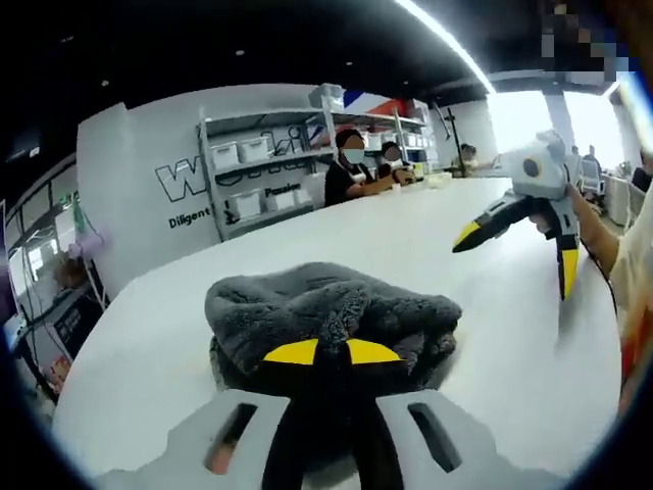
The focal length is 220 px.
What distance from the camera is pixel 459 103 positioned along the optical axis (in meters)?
3.98

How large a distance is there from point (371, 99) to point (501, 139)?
3.28 meters

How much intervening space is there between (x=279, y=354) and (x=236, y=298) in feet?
0.34

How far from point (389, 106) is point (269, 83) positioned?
9.367 feet

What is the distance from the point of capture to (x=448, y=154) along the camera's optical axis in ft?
15.00

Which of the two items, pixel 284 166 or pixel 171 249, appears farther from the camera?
pixel 284 166

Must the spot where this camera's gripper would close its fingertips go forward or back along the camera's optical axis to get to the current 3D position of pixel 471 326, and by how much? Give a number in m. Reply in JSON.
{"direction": "forward", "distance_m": 0.048}

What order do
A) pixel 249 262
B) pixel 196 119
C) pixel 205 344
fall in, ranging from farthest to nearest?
pixel 196 119 > pixel 249 262 > pixel 205 344

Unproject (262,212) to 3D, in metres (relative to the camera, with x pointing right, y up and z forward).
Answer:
(-0.791, 0.376, 2.438)

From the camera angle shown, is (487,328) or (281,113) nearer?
(487,328)

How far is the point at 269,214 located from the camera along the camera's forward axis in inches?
84.70

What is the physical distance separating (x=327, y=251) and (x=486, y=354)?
391 mm

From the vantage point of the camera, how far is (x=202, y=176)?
2163 millimetres

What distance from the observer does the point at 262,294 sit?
0.19 meters

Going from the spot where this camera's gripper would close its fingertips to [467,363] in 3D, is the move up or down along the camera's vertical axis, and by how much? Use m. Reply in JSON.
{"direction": "down", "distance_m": 0.049}

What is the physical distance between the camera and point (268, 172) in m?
2.68

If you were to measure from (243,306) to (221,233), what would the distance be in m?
2.56

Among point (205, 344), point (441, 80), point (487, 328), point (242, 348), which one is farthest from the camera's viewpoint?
point (441, 80)

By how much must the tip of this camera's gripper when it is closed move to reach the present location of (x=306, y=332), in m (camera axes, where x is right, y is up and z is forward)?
(-0.012, -0.005, 0.004)

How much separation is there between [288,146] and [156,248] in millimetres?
2202

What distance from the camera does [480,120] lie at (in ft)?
12.38

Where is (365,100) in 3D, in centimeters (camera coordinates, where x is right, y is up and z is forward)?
(72.0, 291.9, 363.7)

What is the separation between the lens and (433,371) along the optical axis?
13.3 cm

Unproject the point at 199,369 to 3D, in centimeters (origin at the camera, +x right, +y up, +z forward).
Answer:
(-15.0, -14.3, 18.5)

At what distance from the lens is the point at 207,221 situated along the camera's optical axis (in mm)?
2280

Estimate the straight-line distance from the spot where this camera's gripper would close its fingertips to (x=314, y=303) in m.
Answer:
0.02

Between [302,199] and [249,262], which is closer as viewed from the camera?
[249,262]
